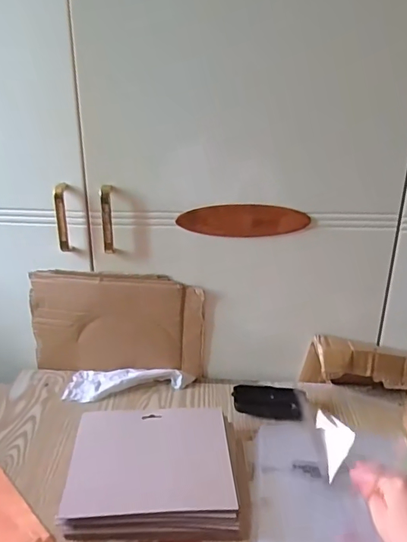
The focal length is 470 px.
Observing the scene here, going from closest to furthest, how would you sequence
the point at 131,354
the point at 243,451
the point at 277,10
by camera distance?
the point at 243,451 → the point at 277,10 → the point at 131,354

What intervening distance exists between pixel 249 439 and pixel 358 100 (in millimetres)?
521

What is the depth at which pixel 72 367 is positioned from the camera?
0.808 metres

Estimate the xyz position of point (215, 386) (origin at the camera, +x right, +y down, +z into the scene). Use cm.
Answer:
(1.9, 19.1, 77.3)

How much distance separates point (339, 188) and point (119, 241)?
0.358 metres

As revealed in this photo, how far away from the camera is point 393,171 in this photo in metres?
0.693

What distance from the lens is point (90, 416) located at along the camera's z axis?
0.639 meters

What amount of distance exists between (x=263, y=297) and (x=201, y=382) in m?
0.179

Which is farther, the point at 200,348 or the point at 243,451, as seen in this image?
the point at 200,348

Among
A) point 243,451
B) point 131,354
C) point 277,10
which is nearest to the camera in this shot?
point 243,451

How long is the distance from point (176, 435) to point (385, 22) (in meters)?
0.621

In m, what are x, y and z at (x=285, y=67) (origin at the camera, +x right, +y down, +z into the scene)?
(0.127, -0.317, 0.735)

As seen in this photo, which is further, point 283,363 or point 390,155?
point 283,363

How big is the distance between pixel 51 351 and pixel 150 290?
21.8 centimetres

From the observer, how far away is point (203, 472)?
1.831 feet

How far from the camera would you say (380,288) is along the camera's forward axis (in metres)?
0.748

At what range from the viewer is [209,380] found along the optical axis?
790mm

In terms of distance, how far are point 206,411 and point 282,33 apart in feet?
1.887

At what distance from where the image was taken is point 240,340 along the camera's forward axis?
0.813 metres

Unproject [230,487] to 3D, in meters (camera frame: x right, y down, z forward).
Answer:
(0.031, 0.251, 0.536)

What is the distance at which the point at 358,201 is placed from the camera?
28.97 inches

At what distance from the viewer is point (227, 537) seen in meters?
0.513
